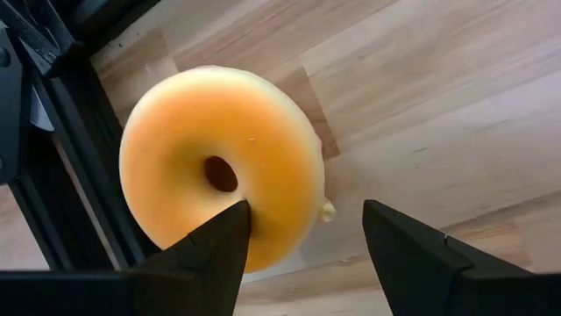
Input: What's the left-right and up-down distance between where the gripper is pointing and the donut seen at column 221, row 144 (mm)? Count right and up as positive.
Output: -32, 26
